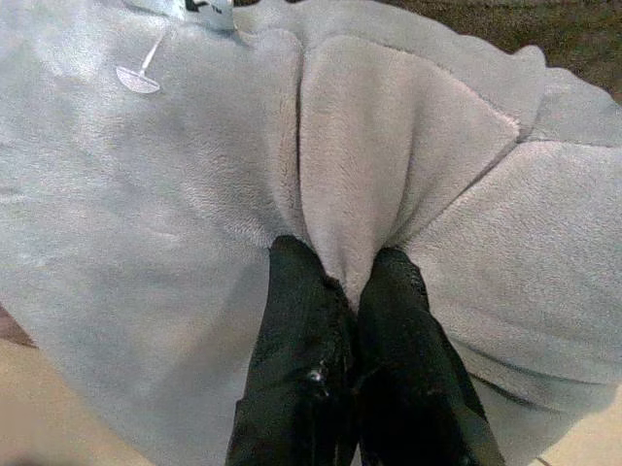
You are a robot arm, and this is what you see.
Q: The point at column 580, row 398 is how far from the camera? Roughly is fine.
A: 4 inches.
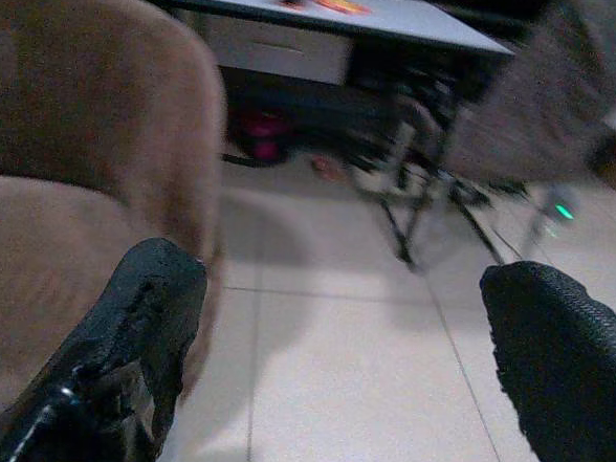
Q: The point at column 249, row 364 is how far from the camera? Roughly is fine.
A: 39 inches.
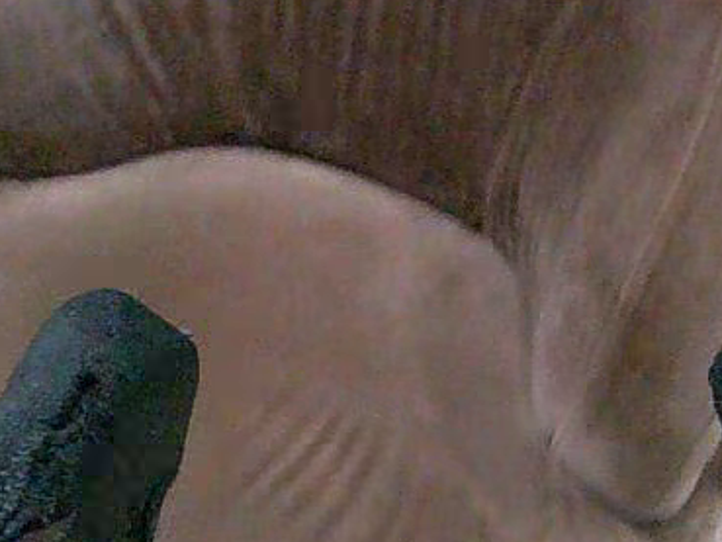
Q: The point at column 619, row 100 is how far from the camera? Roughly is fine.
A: 20 inches.
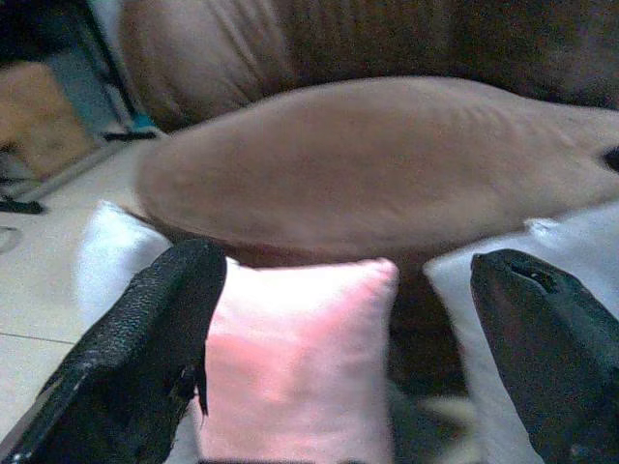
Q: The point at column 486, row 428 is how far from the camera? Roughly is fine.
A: 17 inches.
